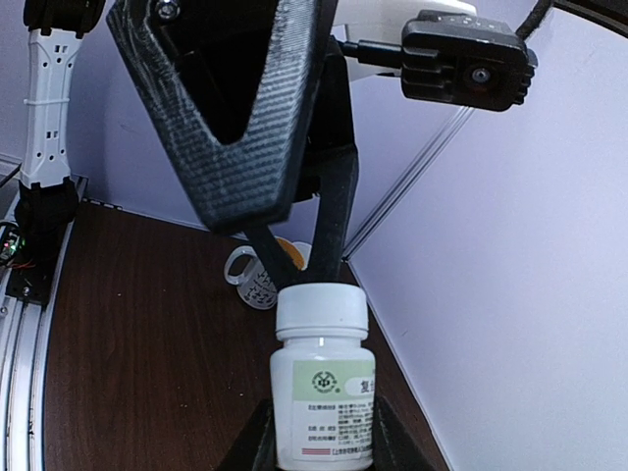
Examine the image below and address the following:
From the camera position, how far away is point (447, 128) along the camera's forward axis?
806 millimetres

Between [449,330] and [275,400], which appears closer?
[275,400]

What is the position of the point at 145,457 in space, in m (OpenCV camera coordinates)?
(-0.212, 0.275, 0.305)

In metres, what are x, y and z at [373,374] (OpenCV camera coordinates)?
(0.014, 0.037, 0.080)

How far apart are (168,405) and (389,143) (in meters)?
0.718

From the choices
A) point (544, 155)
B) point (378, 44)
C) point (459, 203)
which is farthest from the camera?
point (459, 203)

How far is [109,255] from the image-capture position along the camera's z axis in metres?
0.493

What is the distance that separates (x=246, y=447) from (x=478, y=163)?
2.662 feet

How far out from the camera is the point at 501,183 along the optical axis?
67.5 cm

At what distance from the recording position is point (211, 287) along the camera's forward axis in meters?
0.591

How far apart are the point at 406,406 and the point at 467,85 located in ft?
2.275

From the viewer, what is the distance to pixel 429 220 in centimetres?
80.8

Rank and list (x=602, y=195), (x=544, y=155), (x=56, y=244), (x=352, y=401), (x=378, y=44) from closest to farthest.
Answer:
(x=352, y=401) < (x=378, y=44) < (x=56, y=244) < (x=602, y=195) < (x=544, y=155)

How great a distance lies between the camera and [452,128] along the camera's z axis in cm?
80.1

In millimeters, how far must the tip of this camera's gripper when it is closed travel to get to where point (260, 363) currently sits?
475

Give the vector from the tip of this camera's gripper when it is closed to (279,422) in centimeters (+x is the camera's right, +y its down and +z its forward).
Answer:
(-1.1, -0.8, -1.9)

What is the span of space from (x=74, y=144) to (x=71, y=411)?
485mm

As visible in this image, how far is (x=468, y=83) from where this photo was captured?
11.3 cm

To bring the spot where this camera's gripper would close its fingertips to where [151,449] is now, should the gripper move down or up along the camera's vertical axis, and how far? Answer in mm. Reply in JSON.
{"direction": "down", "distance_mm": 216}

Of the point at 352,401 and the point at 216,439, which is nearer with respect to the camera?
the point at 352,401

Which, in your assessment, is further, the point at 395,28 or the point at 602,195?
the point at 602,195

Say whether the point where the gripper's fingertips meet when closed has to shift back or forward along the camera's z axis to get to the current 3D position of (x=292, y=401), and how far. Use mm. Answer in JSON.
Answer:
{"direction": "back", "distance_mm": 20}

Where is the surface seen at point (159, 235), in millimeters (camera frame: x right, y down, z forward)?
(-311, 4, 602)

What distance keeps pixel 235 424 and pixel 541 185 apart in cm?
72.8

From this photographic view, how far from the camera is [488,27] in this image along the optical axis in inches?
3.78

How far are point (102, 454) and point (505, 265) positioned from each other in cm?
76.6

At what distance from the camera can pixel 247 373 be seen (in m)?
0.499
